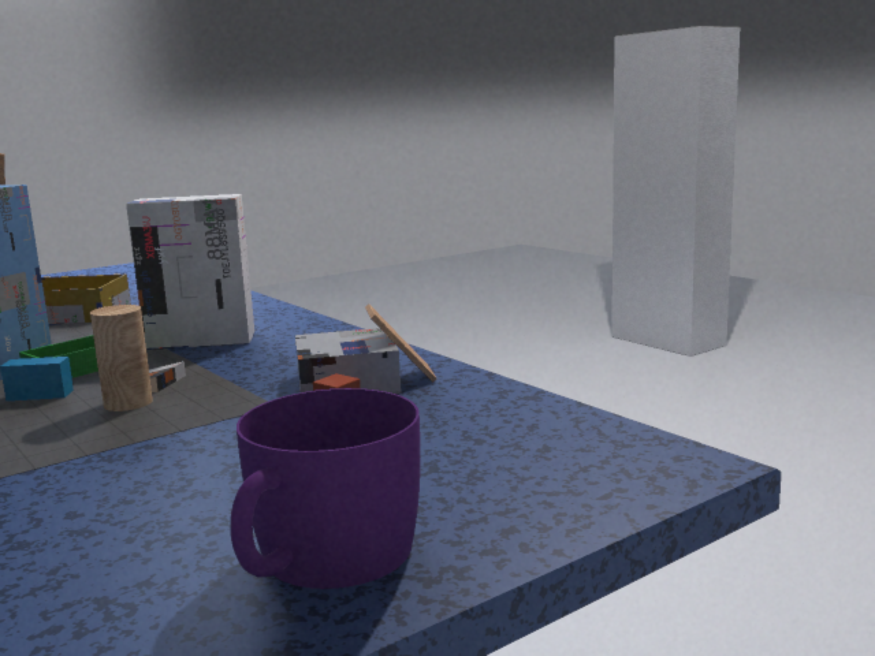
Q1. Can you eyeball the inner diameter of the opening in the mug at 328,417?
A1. approx. 0.091m

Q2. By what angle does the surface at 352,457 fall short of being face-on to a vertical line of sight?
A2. approx. 90 degrees

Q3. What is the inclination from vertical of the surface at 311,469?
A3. approx. 1 degree

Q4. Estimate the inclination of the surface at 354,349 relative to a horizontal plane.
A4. approx. 2 degrees

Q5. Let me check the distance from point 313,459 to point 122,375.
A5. approx. 0.351m

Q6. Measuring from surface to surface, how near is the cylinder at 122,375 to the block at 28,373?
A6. approx. 0.046m

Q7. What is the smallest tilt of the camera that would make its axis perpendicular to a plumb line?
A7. approx. 14 degrees

